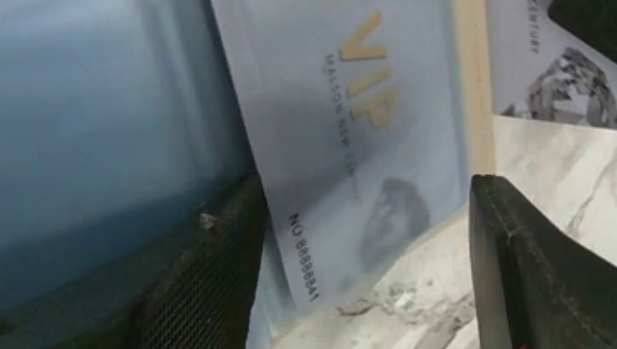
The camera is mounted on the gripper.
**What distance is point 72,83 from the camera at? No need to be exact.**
Approx. 12 centimeters

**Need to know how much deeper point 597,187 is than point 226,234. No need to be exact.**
Approx. 15 centimeters

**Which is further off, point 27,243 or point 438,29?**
Point 438,29

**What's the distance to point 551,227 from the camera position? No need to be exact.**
Approx. 11 centimeters

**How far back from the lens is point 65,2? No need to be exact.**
Approx. 11 centimeters

